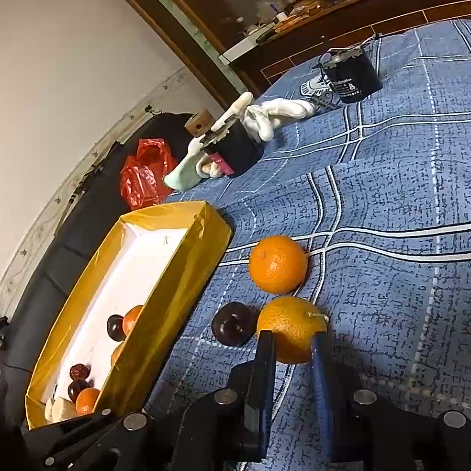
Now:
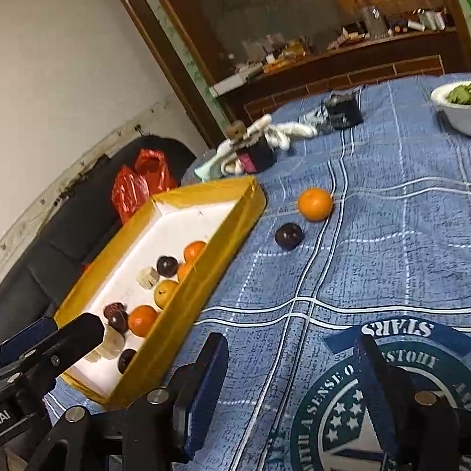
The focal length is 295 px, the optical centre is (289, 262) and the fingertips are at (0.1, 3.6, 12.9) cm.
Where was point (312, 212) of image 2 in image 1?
[268, 283]
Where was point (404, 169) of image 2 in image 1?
[439, 197]
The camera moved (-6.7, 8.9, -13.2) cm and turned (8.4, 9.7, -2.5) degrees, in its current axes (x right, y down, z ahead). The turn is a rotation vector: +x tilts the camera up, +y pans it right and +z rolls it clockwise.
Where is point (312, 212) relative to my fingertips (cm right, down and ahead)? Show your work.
In image 1: (268, 283)
Lens distortion: small
Without the rotation = (268, 283) rotated by (-8.4, -9.7, 2.5) degrees = (214, 326)
Shift in y = 326 − 212 = 114 px
Pixels from centre = 326 − 262 = 64 px
Depth = (focal length × move down − pixels from centre × move ahead) ÷ shift = (295 × 8.9 − 64 × (-13.2)) ÷ 114 = (2625.5 − (-844.8)) ÷ 114 = 3470.3 ÷ 114 = 30.4 cm
Right of the camera = (x − centre x) × depth ÷ focal length = (312 − 289) × 30.4 ÷ 295 = 2.4 cm
Down from the camera = (y − centre y) × depth ÷ focal length = (212 − 262) × 30.4 ÷ 295 = -5.2 cm
From the fingertips = (right, down, depth) − fingertips = (2.4, -5.2, 30.4) − (0.1, 3.6, 12.9) = (2.3, -8.8, 17.5) cm
Between the fingers? no
